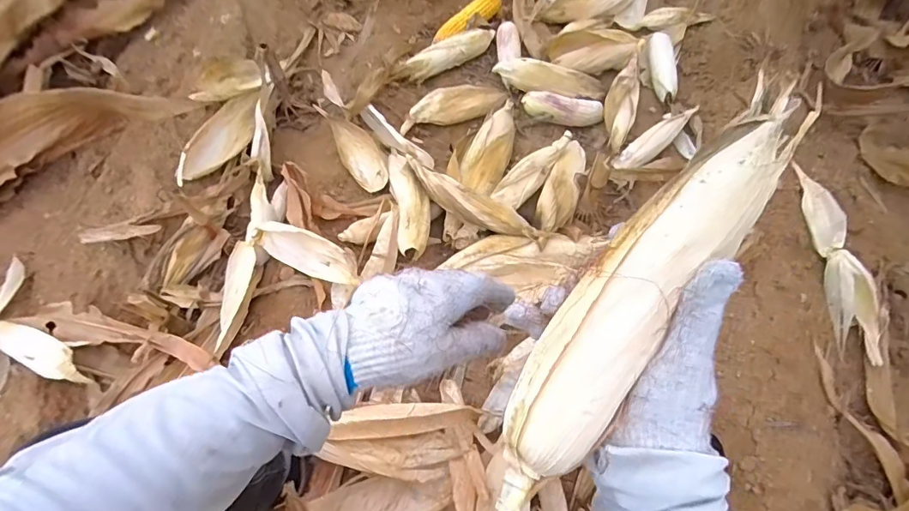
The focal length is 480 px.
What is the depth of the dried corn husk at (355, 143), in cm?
99.4
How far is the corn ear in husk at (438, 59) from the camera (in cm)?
109.0
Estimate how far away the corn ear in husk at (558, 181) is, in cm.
92.1
